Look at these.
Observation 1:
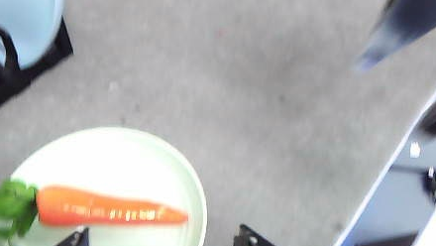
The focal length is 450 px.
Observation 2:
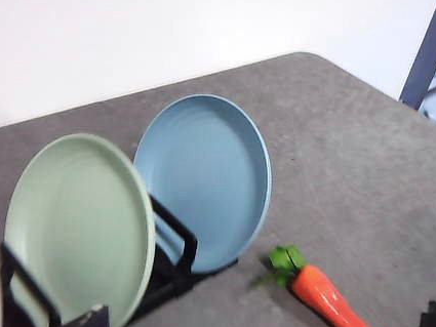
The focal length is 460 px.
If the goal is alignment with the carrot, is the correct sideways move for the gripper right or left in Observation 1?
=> Left.
